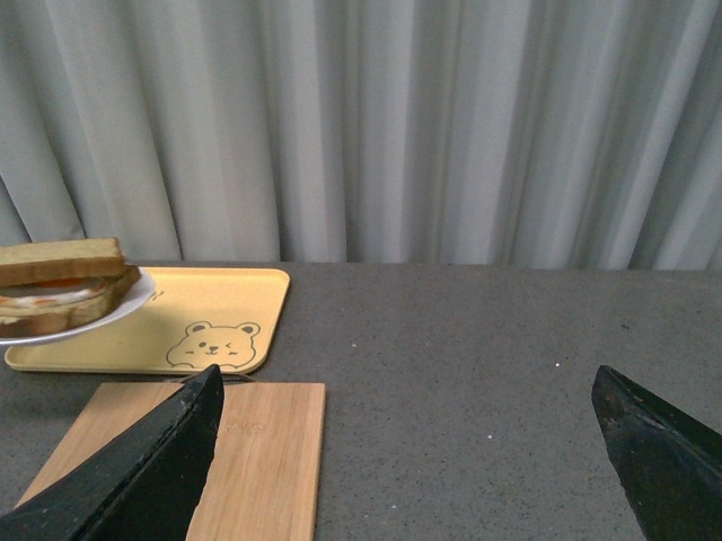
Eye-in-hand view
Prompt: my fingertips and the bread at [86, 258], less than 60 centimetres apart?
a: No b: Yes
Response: b

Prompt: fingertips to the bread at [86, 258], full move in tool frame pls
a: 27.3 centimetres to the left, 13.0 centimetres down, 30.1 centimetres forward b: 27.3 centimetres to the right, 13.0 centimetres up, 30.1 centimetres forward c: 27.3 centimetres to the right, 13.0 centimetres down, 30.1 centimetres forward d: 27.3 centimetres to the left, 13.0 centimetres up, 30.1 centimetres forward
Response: a

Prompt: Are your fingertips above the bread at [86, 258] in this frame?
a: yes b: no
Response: b

